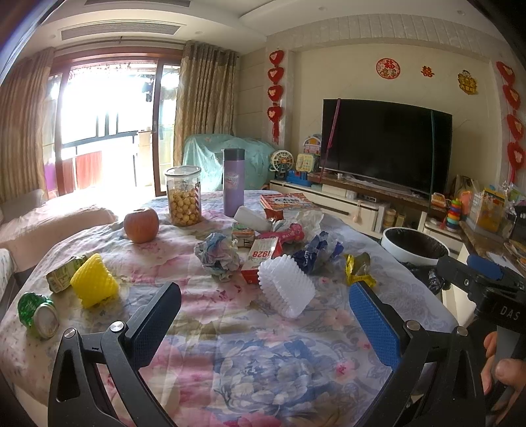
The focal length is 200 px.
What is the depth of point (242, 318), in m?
0.247
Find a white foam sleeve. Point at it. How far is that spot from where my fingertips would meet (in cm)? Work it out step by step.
Where the fingertips would meet: at (266, 278), depth ~ 13.1 cm
White foam sleeve: at (285, 284), depth ~ 25.5 cm
Ahead = object depth - fingertip depth = 25.5 - 13.1 = 12.4 cm
Right of the fingertips ~ 2.5 cm
Down from the fingertips ~ 4.2 cm
Total distance = sqrt(ahead**2 + right**2 + down**2) = sqrt(12.4**2 + 2.5**2 + 4.2**2) = 13.3 cm
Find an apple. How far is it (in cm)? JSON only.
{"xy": [141, 224], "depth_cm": 39.9}
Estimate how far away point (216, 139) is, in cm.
231.2
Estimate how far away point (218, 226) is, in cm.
52.2
